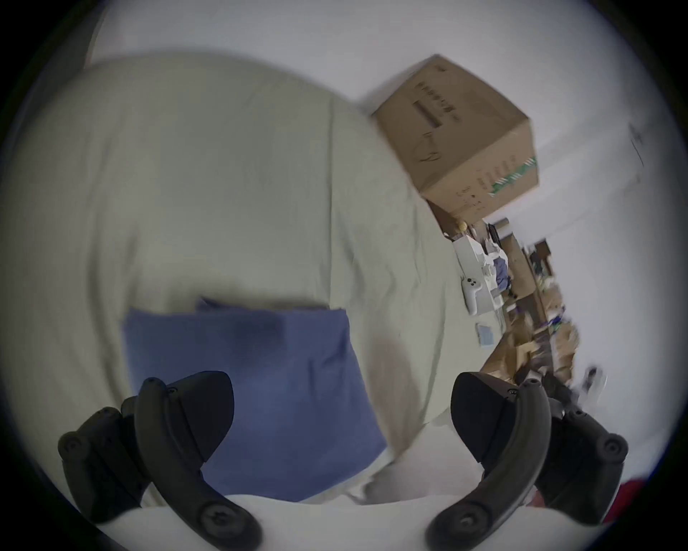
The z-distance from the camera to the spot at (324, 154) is 42.6 centimetres.
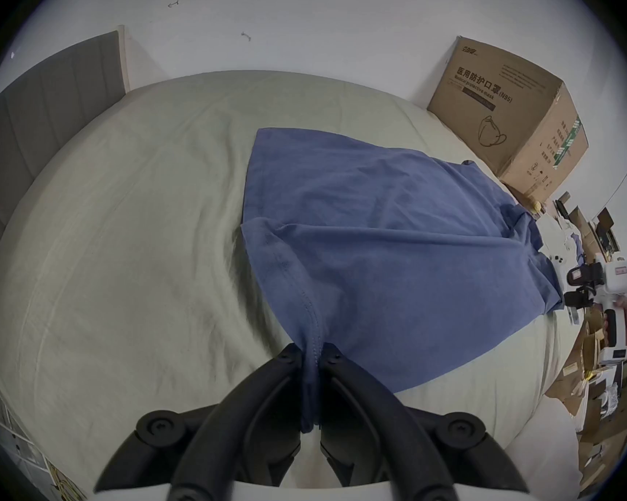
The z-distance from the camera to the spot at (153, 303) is 13.0 centimetres.
